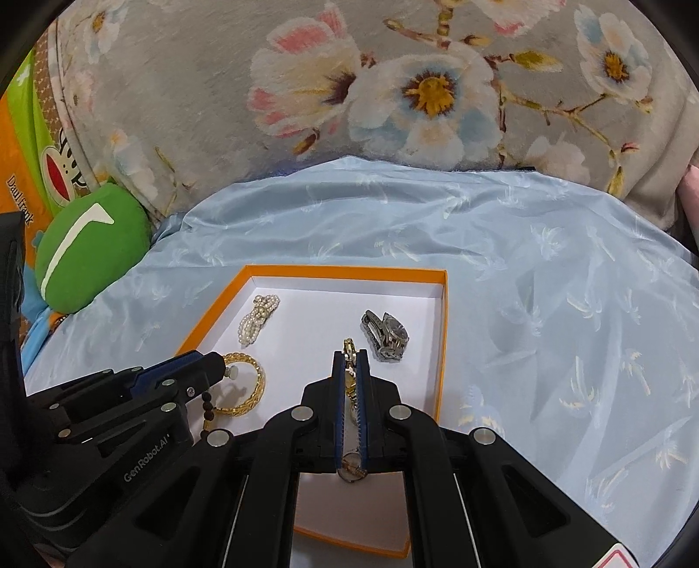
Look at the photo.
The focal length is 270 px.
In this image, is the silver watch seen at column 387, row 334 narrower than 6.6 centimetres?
Yes.
